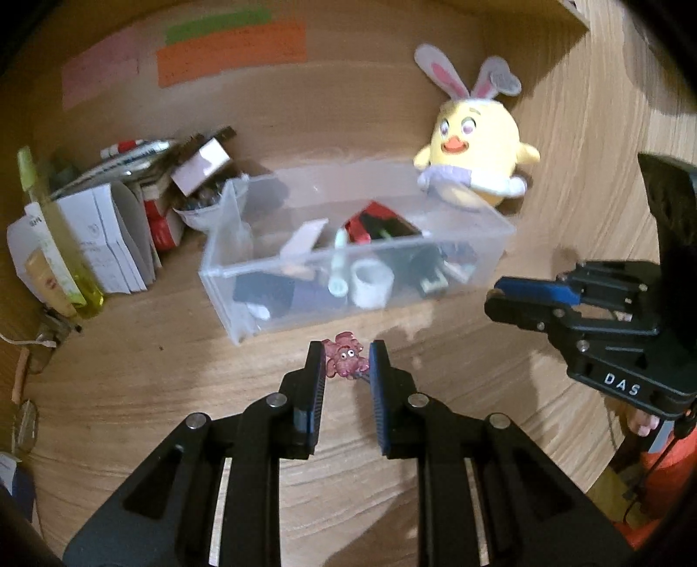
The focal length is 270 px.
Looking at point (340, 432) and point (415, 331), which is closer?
point (340, 432)

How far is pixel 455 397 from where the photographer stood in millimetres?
172

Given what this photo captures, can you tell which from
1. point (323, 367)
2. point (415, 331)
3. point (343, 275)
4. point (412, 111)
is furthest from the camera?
point (412, 111)

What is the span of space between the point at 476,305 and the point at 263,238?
0.250 metres

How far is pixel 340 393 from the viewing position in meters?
0.178

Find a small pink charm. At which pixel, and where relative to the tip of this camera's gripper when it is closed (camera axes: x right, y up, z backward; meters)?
(345,360), offset (-0.001, -0.004, 0.001)

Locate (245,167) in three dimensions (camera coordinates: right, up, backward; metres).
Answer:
(-0.153, 0.169, -0.350)

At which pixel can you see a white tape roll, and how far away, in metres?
(370, 288), 0.210 metres

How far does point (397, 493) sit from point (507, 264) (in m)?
0.279

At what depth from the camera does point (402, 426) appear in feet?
0.237

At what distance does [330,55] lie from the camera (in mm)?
276

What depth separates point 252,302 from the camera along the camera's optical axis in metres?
0.183

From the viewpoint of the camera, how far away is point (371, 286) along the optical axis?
208mm

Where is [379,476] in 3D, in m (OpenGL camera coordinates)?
(0.019, -0.120, -0.133)

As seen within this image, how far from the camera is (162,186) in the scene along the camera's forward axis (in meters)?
0.242

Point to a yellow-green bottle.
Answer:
(57, 236)

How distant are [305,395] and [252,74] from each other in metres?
0.382

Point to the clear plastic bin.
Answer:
(497,244)

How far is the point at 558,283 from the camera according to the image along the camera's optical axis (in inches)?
5.08

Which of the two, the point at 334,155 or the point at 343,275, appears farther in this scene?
the point at 334,155

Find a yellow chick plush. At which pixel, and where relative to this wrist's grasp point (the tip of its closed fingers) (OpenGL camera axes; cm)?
(475, 162), offset (17.0, 19.5, -17.4)
